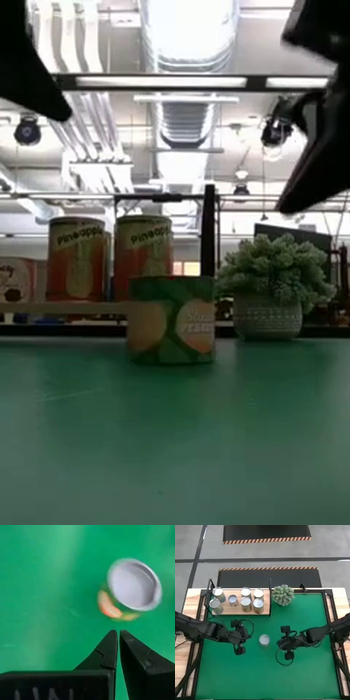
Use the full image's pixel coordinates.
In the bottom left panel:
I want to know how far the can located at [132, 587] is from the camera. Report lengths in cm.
Estimated at 17.2 centimeters.
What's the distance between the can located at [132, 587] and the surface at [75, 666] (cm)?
Roughly 11.1 centimeters in a straight line.
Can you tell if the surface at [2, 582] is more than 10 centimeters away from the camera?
yes
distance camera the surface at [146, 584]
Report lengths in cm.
I'd say 17.5 centimeters.
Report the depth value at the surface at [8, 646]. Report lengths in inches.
7.1 inches or so.
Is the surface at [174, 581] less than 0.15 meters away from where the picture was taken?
no
